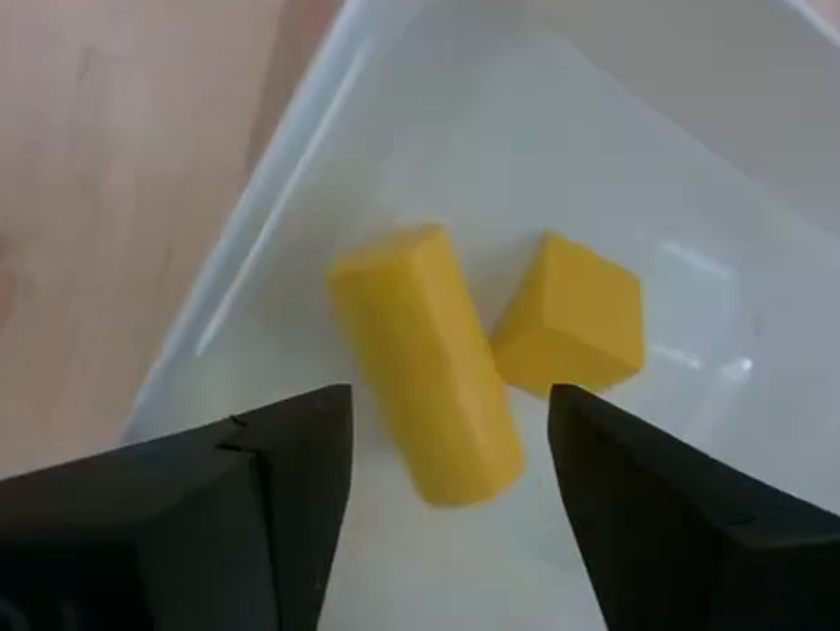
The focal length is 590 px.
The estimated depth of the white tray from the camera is 15 cm.
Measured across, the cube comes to 4 cm.
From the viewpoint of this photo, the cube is 15 cm away.
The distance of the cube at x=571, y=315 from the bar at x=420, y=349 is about 4 cm.
